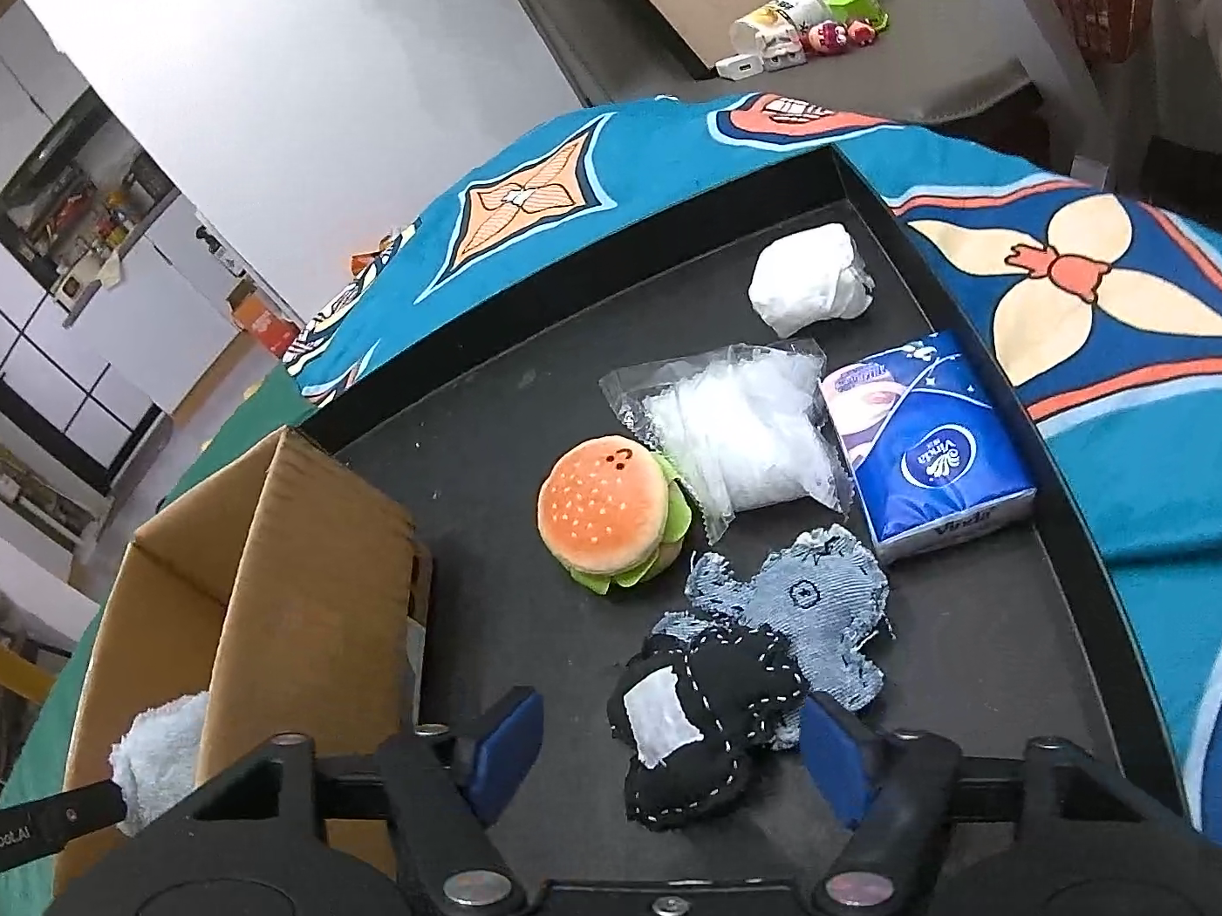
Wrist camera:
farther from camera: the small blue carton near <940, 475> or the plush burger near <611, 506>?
The plush burger.
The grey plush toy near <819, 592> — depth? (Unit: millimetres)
174 mm.
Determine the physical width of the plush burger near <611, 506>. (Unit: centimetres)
4.8 cm.
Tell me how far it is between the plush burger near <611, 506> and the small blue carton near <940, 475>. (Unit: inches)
4.0 in.
